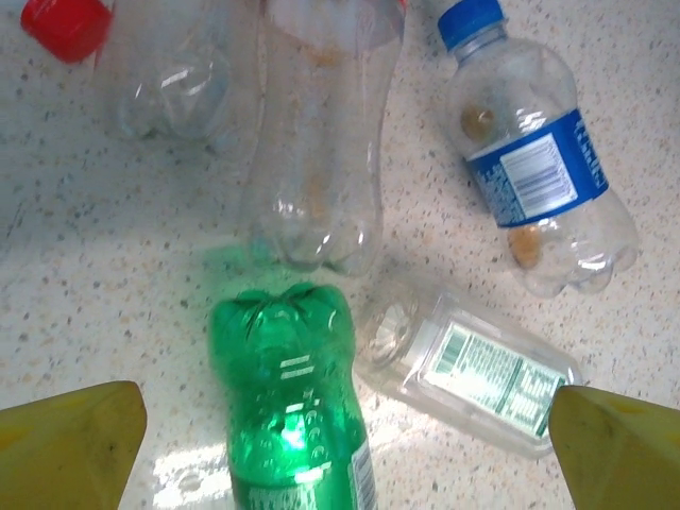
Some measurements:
If objects were handed over in order from the top of the image to the bottom, which of the blue-labelled bottle at column 531, row 170 or the flattened pale-labelled bottle at column 478, row 372 would be handed over last?
(a) the flattened pale-labelled bottle
(b) the blue-labelled bottle
Answer:
(a) the flattened pale-labelled bottle
Would it be false to say the green bottle at column 292, row 404 is to the right of the flattened pale-labelled bottle at column 478, row 372 from the camera's view?
(a) no
(b) yes
Answer:
(b) yes
Cutting the photo along a vertical line between the blue-labelled bottle at column 531, row 170 and the green bottle at column 292, row 404, which half, right or left, would the blue-labelled bottle at column 531, row 170 end up in?
(a) left
(b) right
Answer:
(b) right
If I crop the image to keep only what lies left of the gripper, will the flattened pale-labelled bottle at column 478, row 372 still be in the crop?
(a) no
(b) yes
Answer:
(a) no
